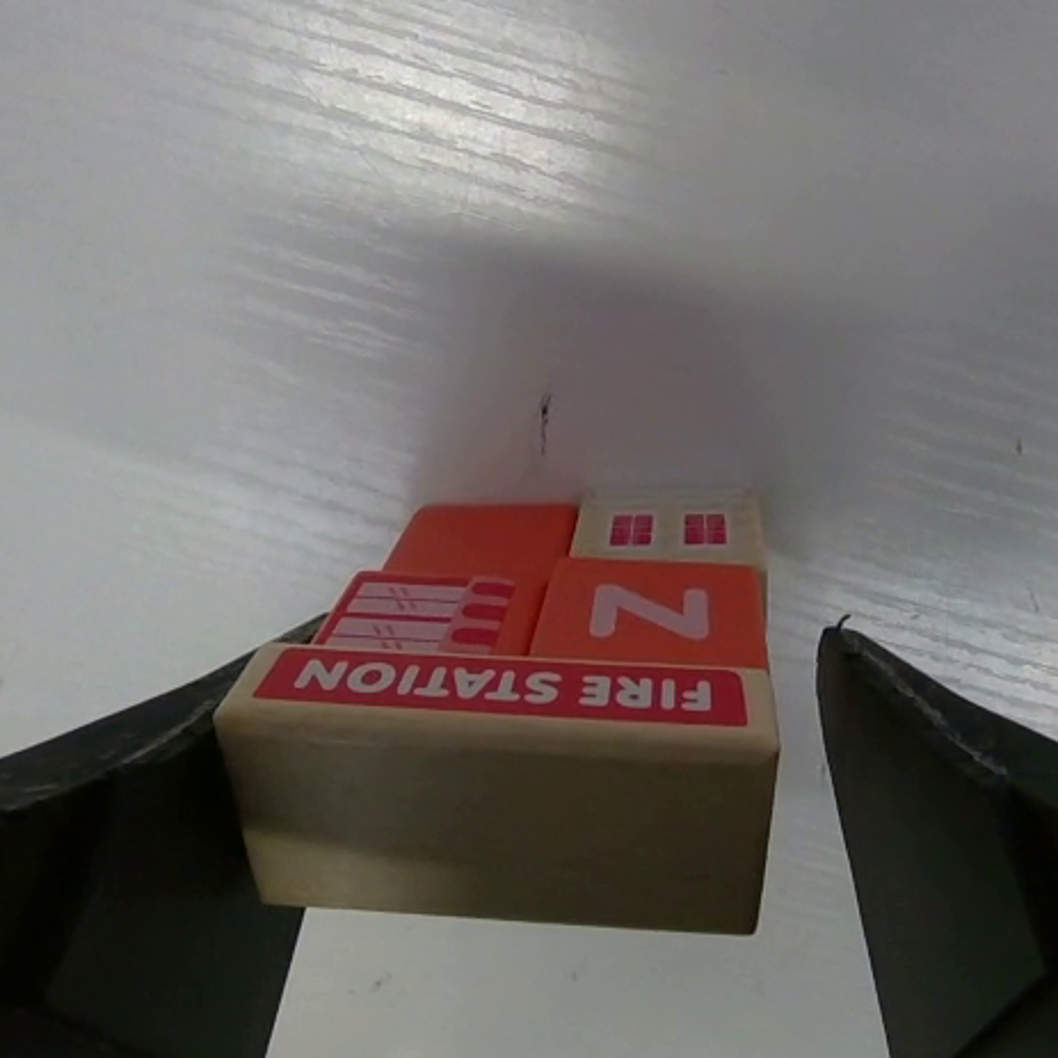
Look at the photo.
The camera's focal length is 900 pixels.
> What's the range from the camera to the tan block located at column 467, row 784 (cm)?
9
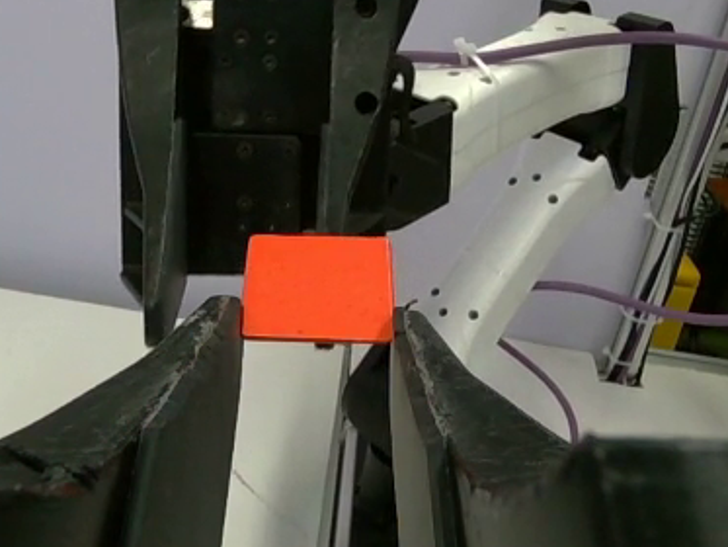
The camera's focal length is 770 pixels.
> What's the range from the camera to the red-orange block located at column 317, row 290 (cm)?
15
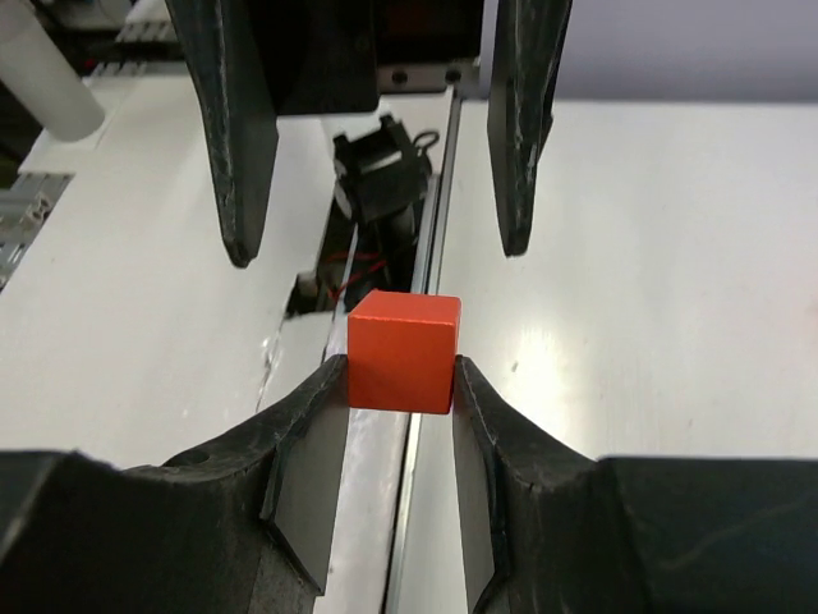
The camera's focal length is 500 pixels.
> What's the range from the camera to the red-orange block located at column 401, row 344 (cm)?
14
